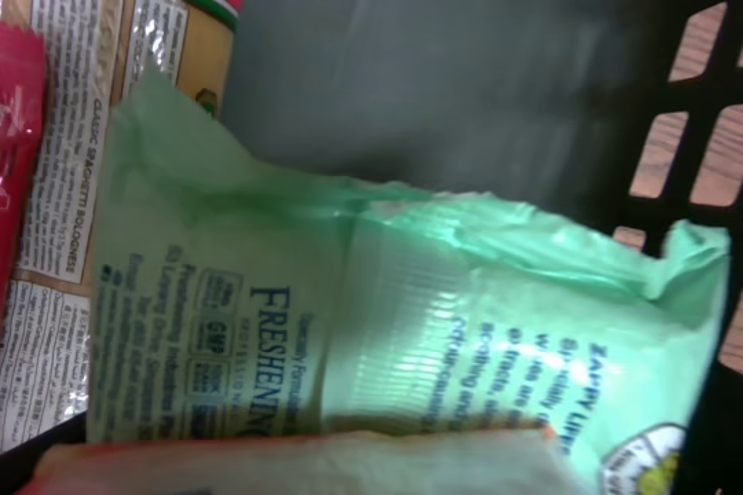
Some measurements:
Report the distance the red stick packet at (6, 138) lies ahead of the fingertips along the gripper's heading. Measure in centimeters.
Estimated 3.3 cm.
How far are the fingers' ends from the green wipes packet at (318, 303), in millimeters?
About 50 mm straight-line.
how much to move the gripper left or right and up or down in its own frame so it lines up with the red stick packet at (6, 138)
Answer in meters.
Shift 0.089 m to the left and 0.050 m up.
